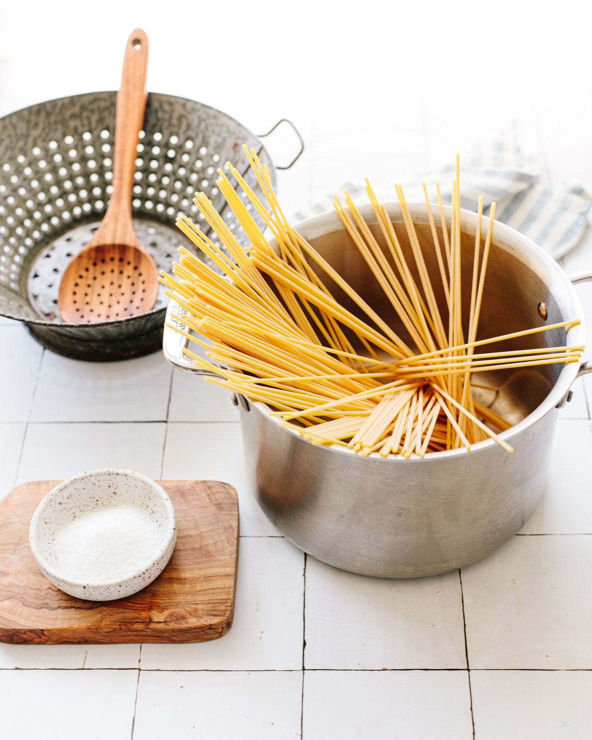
Input: Compare the depth of the spoon handle at (129, 123) and the small ceramic bowl at (103, 534); which is closer to the camera?
A) the spoon handle
B) the small ceramic bowl
Output: B) the small ceramic bowl
Input: Distance of the spot at pixel (164, 66) relative to the small ceramic bowl at (103, 534)?
A) 597 mm
B) 318 mm
C) 169 mm
D) 1122 mm
Output: A) 597 mm
Input: Checking: how far is the wooden slotted spoon at (115, 239) from my camera right now?
A) 982 mm
B) 3950 mm
C) 1969 mm
Output: A) 982 mm
Input: closer to camera: the spot at pixel (312, 66) or the pot rim at (500, 240)?
A) the spot at pixel (312, 66)
B) the pot rim at (500, 240)
Output: B) the pot rim at (500, 240)
Input: Let me know how far beyond the spot at pixel (231, 628) the spot at pixel (164, 66) sits along the viewing direction.
A) 243 mm
B) 412 mm
C) 699 mm
D) 1185 mm
Output: B) 412 mm
Input: Can you tell if the spot at pixel (142, 275) is more than 1800 mm away from the camera?
A) Yes
B) No
Output: B) No
Input: What's the length of the vector from the spoon handle at (129, 123) to the pot rim at (500, 240)?
A) 594 mm
B) 353 mm
Output: B) 353 mm
